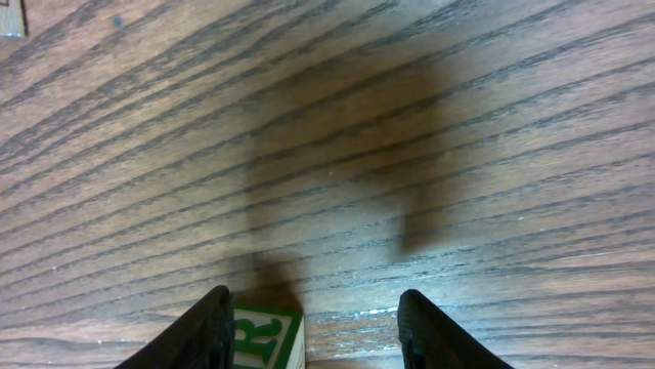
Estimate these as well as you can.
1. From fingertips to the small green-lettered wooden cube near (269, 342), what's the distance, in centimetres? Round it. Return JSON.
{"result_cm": 3}
